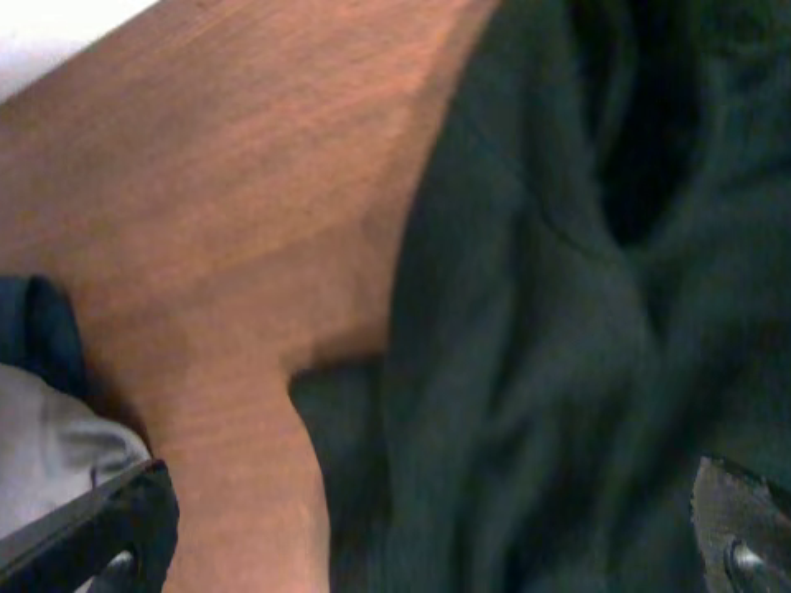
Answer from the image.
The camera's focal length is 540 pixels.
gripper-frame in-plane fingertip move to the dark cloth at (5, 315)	8.7 inches left and 2.2 inches down
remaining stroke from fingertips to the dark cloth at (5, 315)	6.6 inches
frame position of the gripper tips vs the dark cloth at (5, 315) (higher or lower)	lower
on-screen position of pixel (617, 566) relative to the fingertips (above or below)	below
